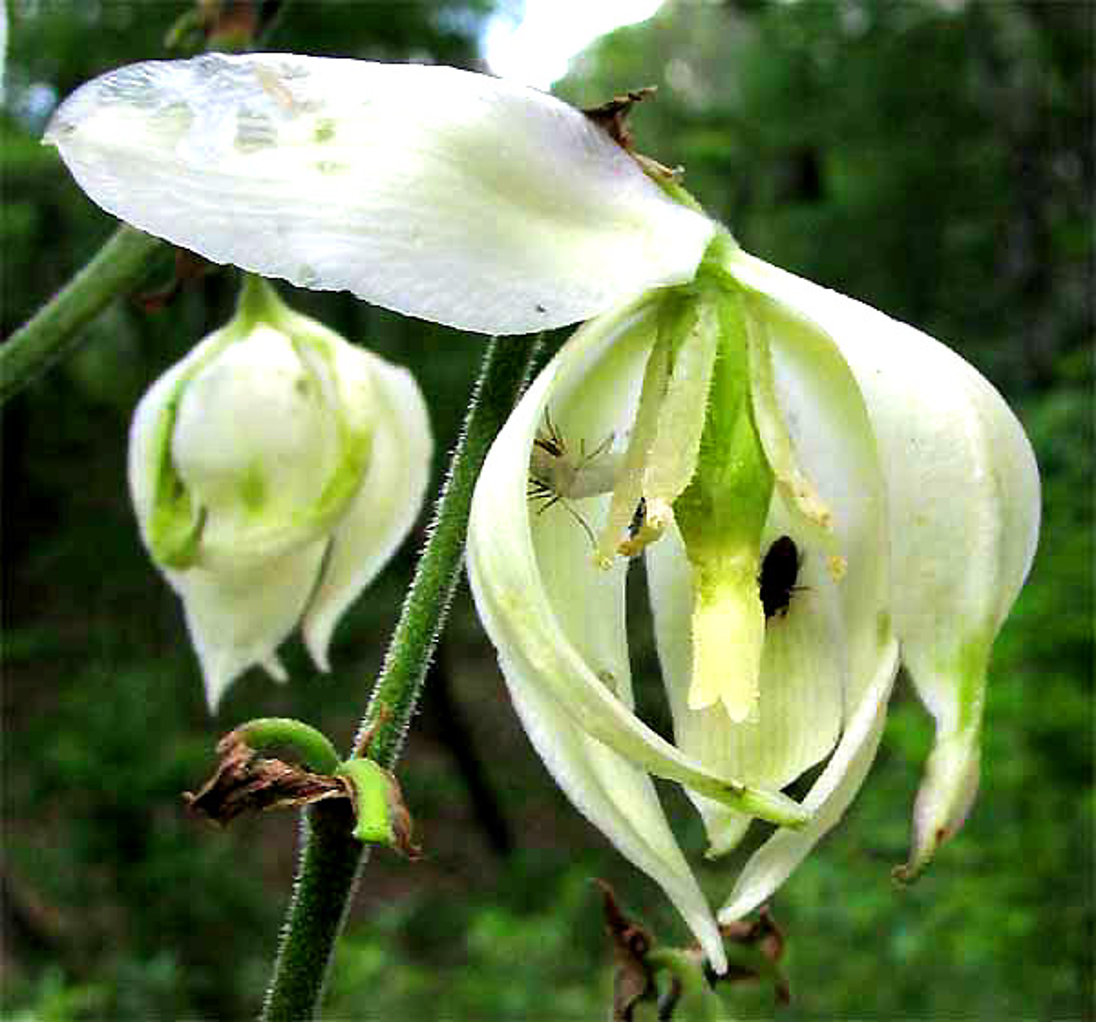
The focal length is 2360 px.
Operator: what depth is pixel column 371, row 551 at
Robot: 18.6 centimeters
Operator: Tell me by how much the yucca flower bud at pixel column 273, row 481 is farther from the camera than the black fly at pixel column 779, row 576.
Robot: 4.3 centimeters
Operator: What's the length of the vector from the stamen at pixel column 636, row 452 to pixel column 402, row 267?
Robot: 1.9 centimeters
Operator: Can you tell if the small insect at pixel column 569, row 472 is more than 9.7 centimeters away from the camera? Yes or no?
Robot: yes
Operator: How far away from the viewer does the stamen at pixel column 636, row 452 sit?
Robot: 13.9 centimeters
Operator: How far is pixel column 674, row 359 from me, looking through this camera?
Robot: 13.9 centimeters
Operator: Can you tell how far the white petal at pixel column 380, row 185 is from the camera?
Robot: 12.9 centimeters
